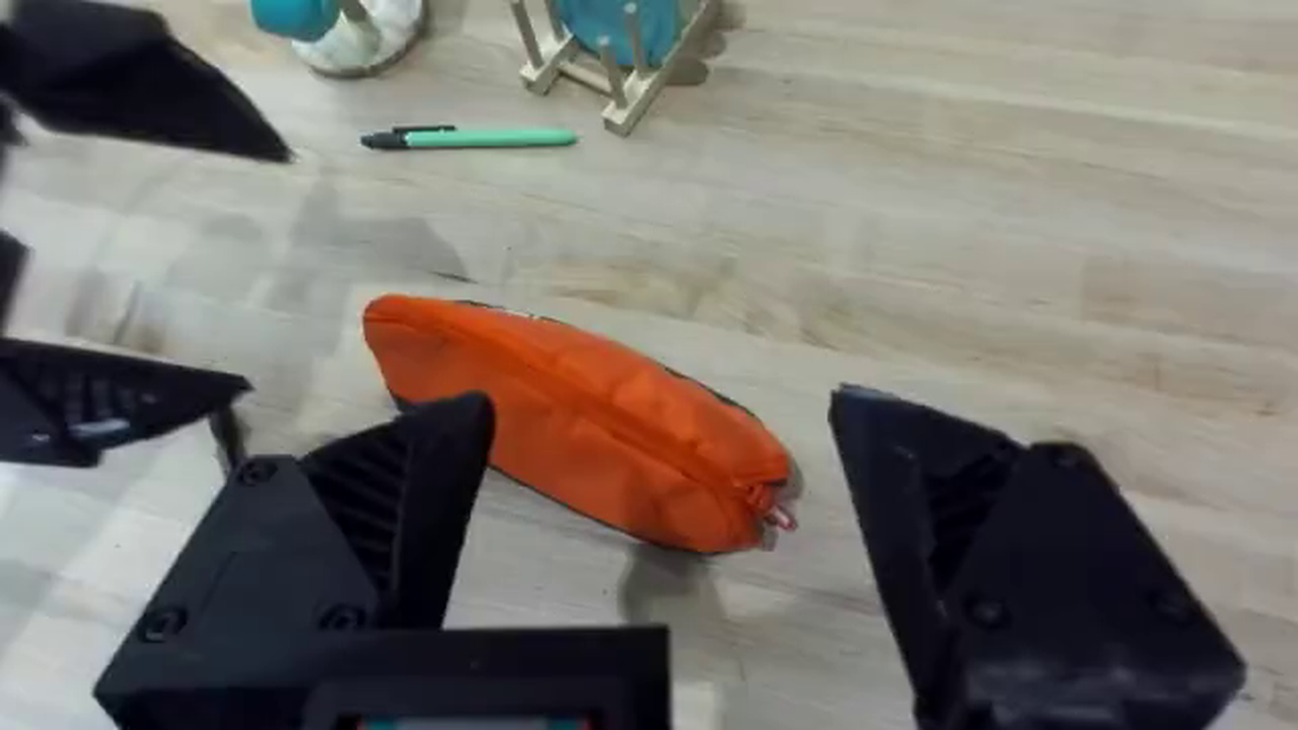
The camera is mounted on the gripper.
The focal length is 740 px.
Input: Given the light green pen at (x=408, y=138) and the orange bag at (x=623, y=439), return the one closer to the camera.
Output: the orange bag
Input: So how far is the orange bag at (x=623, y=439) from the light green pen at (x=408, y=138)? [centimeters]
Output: approximately 28.3 centimeters
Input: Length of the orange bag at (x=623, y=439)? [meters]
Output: approximately 0.216 meters
